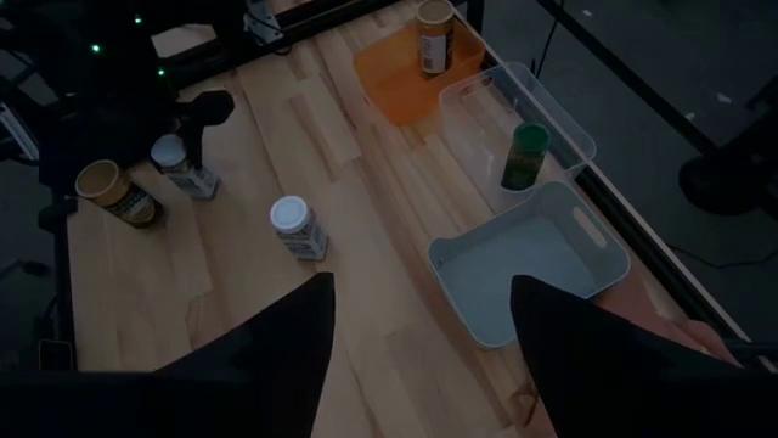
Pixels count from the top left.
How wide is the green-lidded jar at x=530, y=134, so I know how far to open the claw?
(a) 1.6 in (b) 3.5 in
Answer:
a
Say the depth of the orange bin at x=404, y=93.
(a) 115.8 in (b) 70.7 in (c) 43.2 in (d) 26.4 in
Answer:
d
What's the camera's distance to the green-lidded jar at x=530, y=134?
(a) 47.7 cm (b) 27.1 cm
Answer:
a
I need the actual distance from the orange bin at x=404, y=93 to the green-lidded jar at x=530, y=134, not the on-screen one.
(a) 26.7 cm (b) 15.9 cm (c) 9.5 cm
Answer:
a
